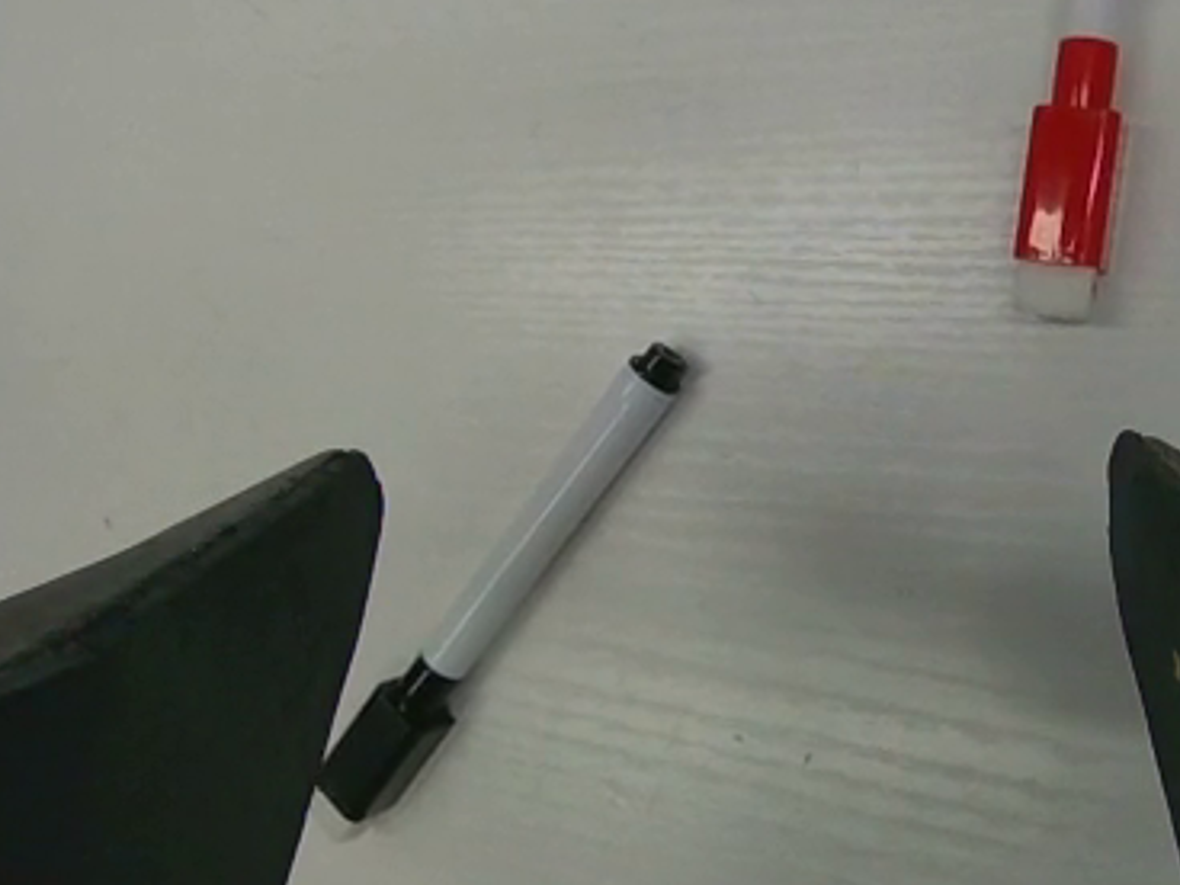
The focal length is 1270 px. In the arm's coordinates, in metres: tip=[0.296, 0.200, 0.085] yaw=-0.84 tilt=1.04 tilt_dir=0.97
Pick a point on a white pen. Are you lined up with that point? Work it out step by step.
White pen: pixel (402, 723)
Spot straight below the gripper: (891, 474)
Offset right in the image: about -0.089 m
Offset up in the image: about -0.042 m
Image right, in the arm's axes = (cos(yaw), sin(yaw)) = (cos(-0.84), sin(-0.84)) = (0.667, -0.745)
Image up, in the arm's axes = (-sin(yaw), cos(yaw)) = (0.745, 0.667)
Move = offset right * image right + offset up * image up = -0.089 * (0.667, -0.745) + (-0.042) * (0.745, 0.667) = (-0.091, 0.038) m
New position = tip + move = (0.296, 0.200) + (-0.091, 0.038) = (0.205, 0.238) m
Length of the move = sqrt((-0.091)^2 + 0.038^2) = 0.099 m
Lined up (within 0.02 m)? 0.099 >= 0.02, so no
